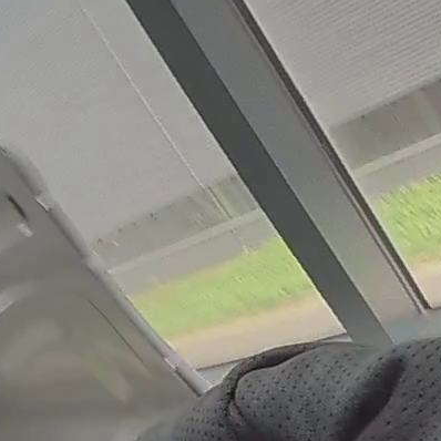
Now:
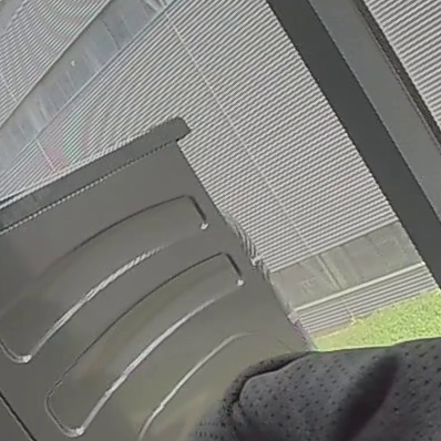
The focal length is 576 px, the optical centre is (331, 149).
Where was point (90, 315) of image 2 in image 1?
out of view
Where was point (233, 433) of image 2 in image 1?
on the gripper
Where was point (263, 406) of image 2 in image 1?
on the gripper
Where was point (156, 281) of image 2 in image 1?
out of view
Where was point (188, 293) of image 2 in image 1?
out of view
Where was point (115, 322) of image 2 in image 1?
out of view
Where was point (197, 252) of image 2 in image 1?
out of view
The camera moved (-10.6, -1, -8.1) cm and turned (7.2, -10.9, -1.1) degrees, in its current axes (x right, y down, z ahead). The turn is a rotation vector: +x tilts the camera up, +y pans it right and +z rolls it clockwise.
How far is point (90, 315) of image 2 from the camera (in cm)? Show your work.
Same point in image 1: out of view, so can't triangulate
Estimated depth ~ 52.5 cm
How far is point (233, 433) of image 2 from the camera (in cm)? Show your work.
Same point in image 1: it moves with the camera, so can't triangulate
Estimated depth ~ 8.7 cm
